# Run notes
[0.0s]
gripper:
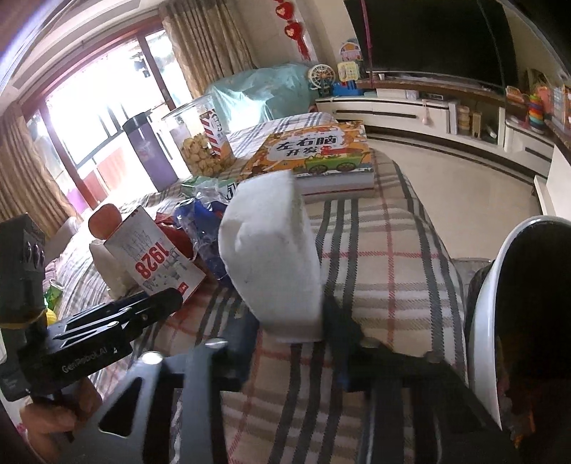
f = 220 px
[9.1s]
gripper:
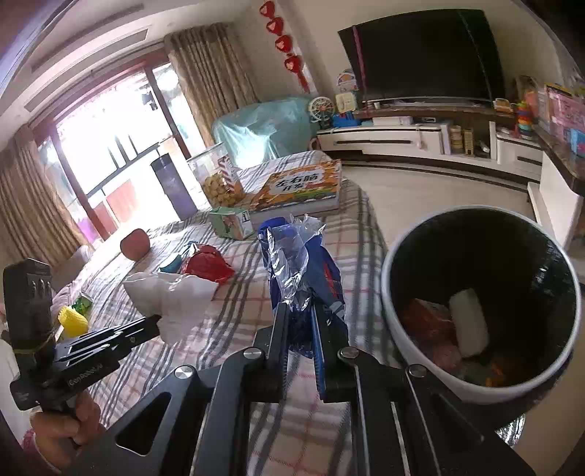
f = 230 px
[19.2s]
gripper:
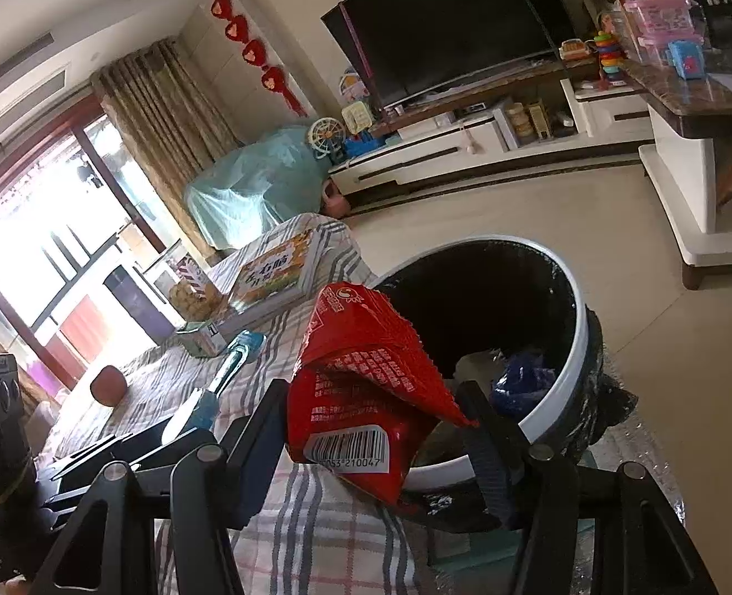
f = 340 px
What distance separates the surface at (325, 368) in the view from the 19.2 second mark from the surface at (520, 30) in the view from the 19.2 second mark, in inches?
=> roughly 65.9 inches
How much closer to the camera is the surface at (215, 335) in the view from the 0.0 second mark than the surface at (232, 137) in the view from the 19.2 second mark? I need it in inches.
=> 99.3 inches
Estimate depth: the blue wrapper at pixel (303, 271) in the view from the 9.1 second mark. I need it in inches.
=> roughly 5.2 inches
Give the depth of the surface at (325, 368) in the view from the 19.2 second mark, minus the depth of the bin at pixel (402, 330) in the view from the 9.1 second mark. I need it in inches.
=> -1.3 inches
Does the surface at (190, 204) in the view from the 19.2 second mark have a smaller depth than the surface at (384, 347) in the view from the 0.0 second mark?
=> no
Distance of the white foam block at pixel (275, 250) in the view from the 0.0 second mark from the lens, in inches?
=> roughly 2.5 inches
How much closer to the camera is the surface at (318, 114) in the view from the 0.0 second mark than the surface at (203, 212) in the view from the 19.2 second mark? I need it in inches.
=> 72.4 inches
